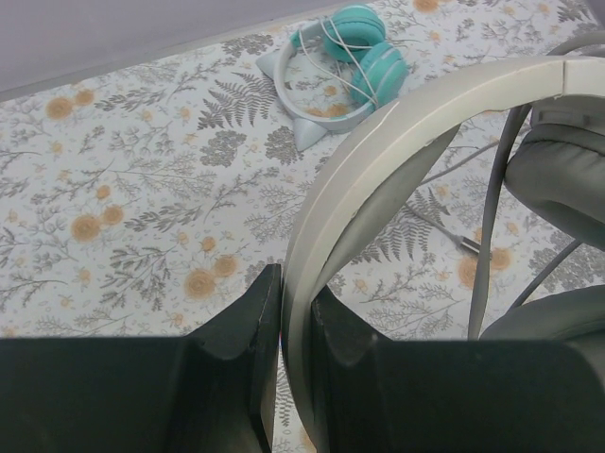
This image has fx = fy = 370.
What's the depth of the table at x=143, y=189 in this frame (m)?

0.528

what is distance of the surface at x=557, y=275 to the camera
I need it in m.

0.495

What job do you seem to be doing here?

Handling a large pair of headphones

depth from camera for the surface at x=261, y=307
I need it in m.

0.098

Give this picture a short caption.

Two headsets on a floral-patterned surface

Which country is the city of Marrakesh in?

Morocco

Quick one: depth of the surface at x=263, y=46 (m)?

0.591

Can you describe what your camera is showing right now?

A surface covered with a white botanical print of ferns, leaves and orange-brown flowers fills most of the view. A pair of white and teal headphones with pointed ear shapes on the band lies near the top, and a larger off-white headset with grey padding is close to the camera on the right. Dark gripper fingers reach in from the bottom.

